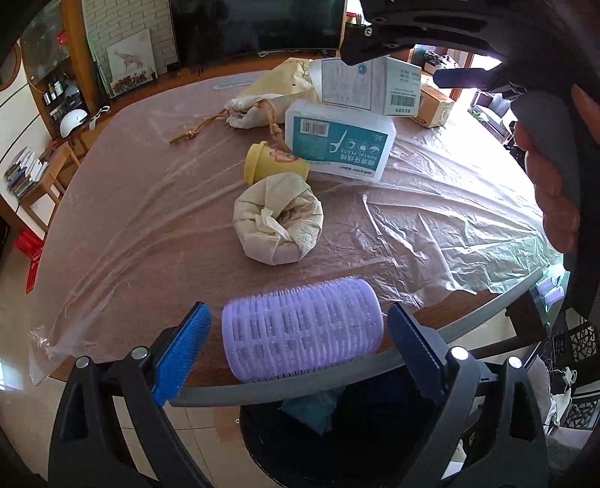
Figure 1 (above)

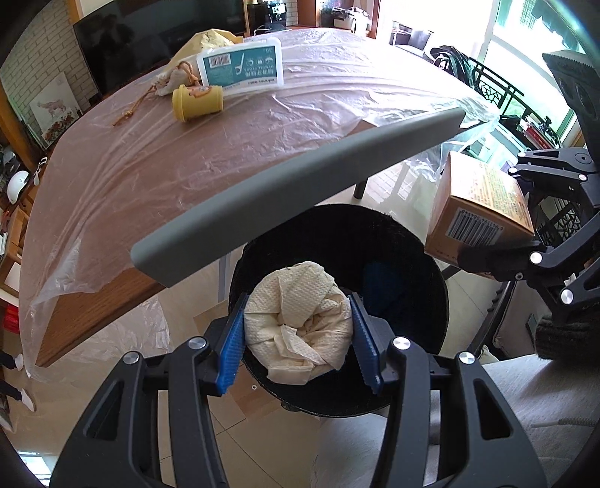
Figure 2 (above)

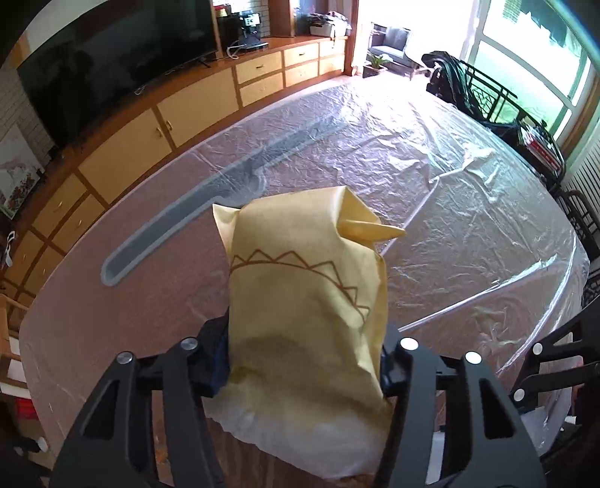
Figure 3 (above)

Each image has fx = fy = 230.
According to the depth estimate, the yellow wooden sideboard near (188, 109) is 1.14 meters from the camera.
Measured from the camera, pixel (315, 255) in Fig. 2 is 0.31 meters away.
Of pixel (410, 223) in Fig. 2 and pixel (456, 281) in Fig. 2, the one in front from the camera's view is pixel (456, 281) in Fig. 2.
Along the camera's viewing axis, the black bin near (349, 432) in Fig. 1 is 0.28 meters out.
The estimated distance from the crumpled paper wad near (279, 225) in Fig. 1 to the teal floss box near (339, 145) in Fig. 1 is 0.08 meters.
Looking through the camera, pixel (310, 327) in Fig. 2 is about 0.10 meters away.
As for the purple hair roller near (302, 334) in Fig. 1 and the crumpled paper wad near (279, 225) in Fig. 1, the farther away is the crumpled paper wad.
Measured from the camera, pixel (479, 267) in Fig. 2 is 0.10 meters away.
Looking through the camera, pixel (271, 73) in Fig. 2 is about 0.17 meters away.
